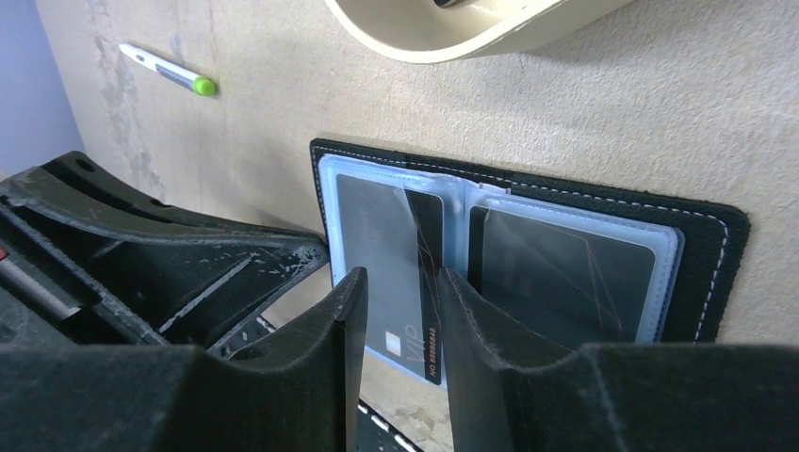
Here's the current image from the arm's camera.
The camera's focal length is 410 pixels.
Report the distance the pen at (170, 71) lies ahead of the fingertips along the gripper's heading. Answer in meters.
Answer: Roughly 0.150 meters ahead of the tips.
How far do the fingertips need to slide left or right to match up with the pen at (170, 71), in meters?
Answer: Approximately 0.143 meters left.
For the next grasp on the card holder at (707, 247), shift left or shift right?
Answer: Should be right.
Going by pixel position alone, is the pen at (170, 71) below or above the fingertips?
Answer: The pen at (170, 71) appears above the fingertips in the picture.
